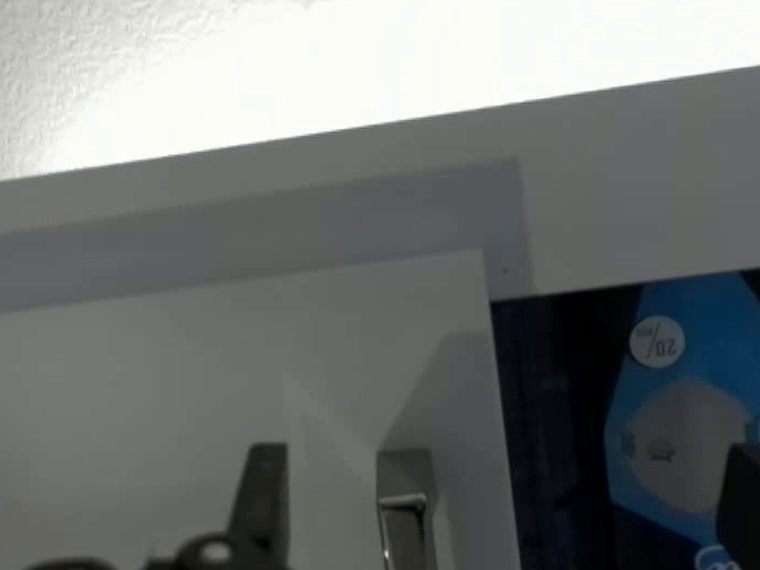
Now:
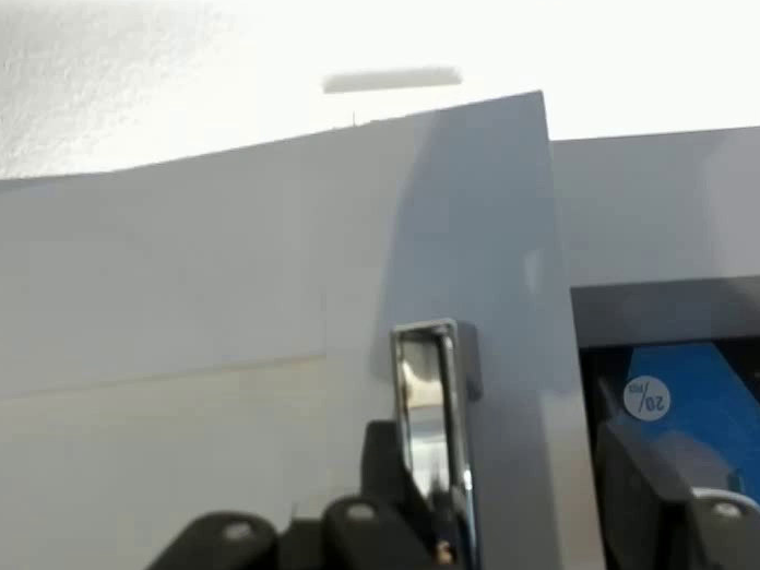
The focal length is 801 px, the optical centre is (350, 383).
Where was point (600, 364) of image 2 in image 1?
[605, 303]
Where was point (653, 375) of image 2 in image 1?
[666, 314]
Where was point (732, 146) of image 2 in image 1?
[757, 93]
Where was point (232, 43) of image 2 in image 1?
out of view
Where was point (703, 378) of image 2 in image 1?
[725, 316]
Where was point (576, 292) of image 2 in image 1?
[554, 293]
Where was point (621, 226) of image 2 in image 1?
[609, 214]
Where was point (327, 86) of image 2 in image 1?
out of view
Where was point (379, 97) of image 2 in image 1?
out of view
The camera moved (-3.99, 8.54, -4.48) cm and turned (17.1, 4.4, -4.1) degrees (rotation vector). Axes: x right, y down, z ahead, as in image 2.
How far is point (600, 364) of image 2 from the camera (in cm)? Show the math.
Same point in image 1: (605, 303)
Lens distortion: small
With the camera's turn undone = (605, 303) rotated by (-17.1, -4.4, 4.1) degrees = (539, 560)
Disparity in y = 560 − 364 = 196 px
Pixels from centre = 560 − 383 = 177 px
Depth = (focal length × move down − pixels from centre × move ahead) / disparity = (801 × 8.54 − 177 × (-4.48)) / 196 = (6840.54 − (-792.96)) / 196 = 7633.5 / 196 = 38.9 cm
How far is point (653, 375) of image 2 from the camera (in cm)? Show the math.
Same point in image 1: (666, 314)
Lens distortion: small
With the camera's turn undone = (666, 314) rotated by (-17.1, -4.4, 4.1) degrees = (598, 575)
Disparity in y = 575 − 375 = 200 px
Pixels from centre = 575 − 383 = 192 px
Depth = (focal length × move down − pixels from centre × move ahead) / disparity = (801 × 8.54 − 192 × (-4.48)) / 200 = (6840.54 − (-860.16)) / 200 = 7700.7 / 200 = 38.5 cm
